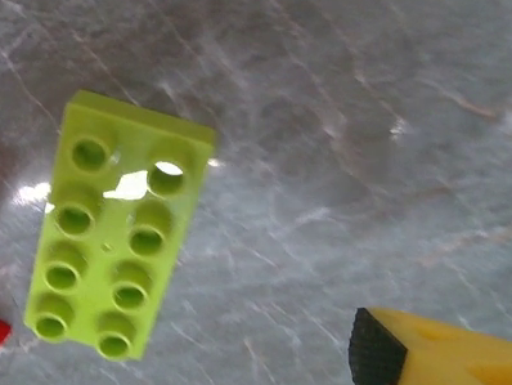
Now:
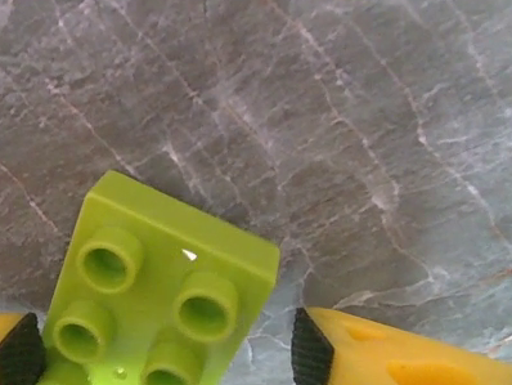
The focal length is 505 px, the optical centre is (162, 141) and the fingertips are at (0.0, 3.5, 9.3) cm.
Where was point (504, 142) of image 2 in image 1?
[423, 81]
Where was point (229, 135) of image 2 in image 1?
[211, 75]
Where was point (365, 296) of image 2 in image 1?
[322, 211]
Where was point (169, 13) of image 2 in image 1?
out of view
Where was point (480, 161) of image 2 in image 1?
[406, 96]
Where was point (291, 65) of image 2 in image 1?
[257, 19]
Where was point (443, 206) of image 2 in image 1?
[379, 134]
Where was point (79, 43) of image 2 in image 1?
[97, 2]
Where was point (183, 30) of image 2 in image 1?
out of view
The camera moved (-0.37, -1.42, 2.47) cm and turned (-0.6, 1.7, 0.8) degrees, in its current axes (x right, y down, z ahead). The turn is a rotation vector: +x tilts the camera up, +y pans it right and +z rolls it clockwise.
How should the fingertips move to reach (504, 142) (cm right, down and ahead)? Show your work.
Same point in image 1: (423, 81)
Lens distortion: small
Without the rotation = (423, 81) rotated by (0.6, -1.7, -0.8) degrees = (404, 73)
Disparity in x = 404 - 504 = -100 px
Pixels from centre = 404 - 162 = 242 px
Depth = (focal length × move right - pixels from centre × move ahead) / disparity = (505 × (-0.37) - 242 × 2.47) / (-100) = (-186.85 - 597.74) / (-100) = -784.59 / (-100) = 7.8 cm
Right of the camera = (x - centre x) × depth / focal length = (504 - 162) × 7.8 / 505 = 5.3 cm
Down from the camera = (y - centre y) × depth / focal length = (142 - 141) × 7.8 / 505 = 0.0 cm
Offset = (right, down, depth) - fingertips = (5.3, 0.0, 7.8) - (0.0, 3.5, 9.3) = (5.3, -3.5, -1.5) cm
Between the fingers? no
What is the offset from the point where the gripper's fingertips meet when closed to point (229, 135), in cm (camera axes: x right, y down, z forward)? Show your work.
Same point in image 1: (211, 75)
Lens distortion: small
Without the rotation = (211, 75) rotated by (0.6, -1.7, -0.8) degrees = (195, 69)
Disparity in y = 69 - 135 = -66 px
Pixels from centre = 69 - 141 = -72 px
Depth = (focal length × move down - pixels from centre × move ahead) / disparity = (505 × (-1.42) - (-72) × 2.47) / (-66) = (-717.1 - (-177.84)) / (-66) = -539.26 / (-66) = 8.2 cm
Right of the camera = (x - centre x) × depth / focal length = (229 - 162) × 8.2 / 505 = 1.1 cm
Down from the camera = (y - centre y) × depth / focal length = (135 - 141) × 8.2 / 505 = -0.1 cm
Offset = (right, down, depth) - fingertips = (1.1, -0.1, 8.2) - (0.0, 3.5, 9.3) = (1.1, -3.6, -1.1) cm
Between the fingers? no
